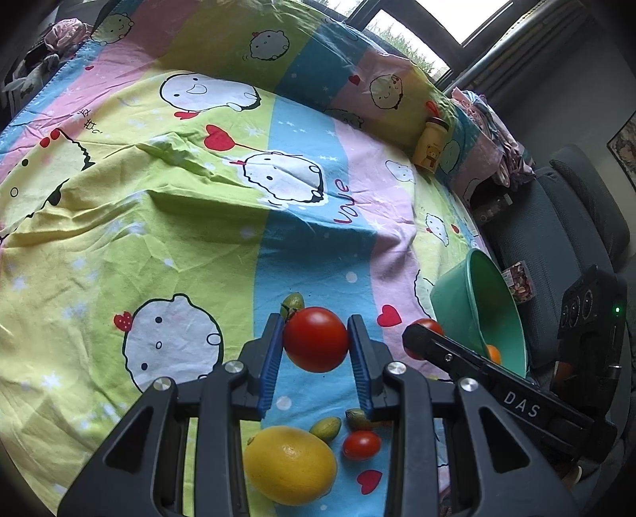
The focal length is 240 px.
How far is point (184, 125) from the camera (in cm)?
19.8
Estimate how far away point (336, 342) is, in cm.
10.4
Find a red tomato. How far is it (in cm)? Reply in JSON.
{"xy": [314, 336], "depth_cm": 10.2}
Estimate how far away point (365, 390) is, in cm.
7.3
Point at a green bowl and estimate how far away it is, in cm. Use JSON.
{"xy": [471, 298], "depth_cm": 19.3}
